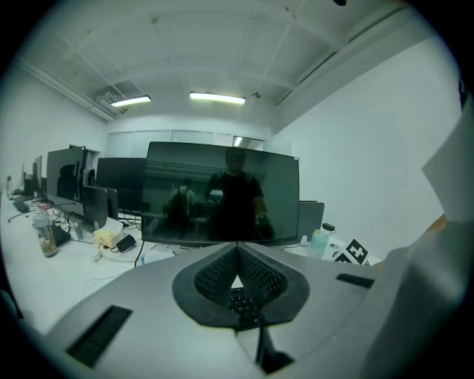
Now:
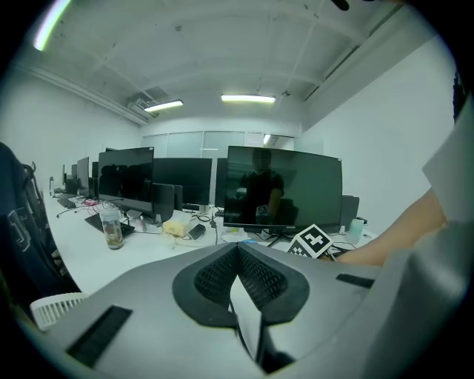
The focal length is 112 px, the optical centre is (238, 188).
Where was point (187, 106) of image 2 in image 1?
[155, 103]
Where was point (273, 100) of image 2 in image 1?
[243, 101]
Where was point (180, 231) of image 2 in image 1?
[108, 242]
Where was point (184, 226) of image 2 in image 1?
[112, 237]
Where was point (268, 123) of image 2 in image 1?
[237, 125]
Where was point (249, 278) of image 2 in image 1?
on the gripper
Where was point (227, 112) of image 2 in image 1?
[196, 112]
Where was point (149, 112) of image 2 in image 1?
[116, 108]
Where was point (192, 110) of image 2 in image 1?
[161, 108]
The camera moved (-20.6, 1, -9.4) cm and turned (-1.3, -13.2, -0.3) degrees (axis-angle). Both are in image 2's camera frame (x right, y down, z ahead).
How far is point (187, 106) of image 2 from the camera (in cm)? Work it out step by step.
Same point in image 1: (155, 103)
Lens distortion: too large to triangulate
Depth ≈ 311.4 cm
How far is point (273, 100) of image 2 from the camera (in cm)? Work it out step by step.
Same point in image 1: (243, 101)
Lens distortion: too large to triangulate
Depth ≈ 223.4 cm
